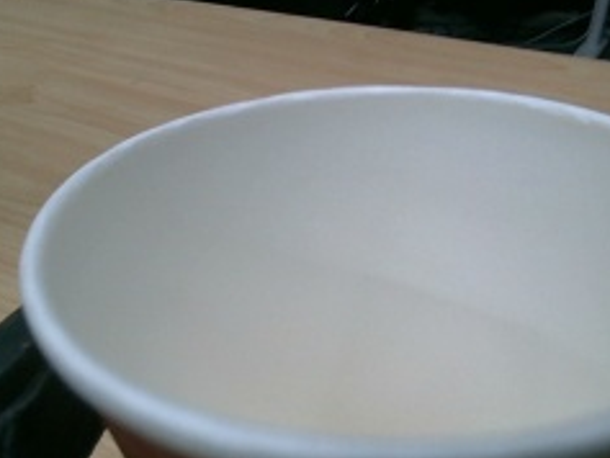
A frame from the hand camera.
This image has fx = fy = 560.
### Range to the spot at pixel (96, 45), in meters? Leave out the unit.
0.438

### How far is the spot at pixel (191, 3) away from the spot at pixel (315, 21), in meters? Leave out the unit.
0.125

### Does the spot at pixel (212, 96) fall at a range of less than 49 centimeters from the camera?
Yes

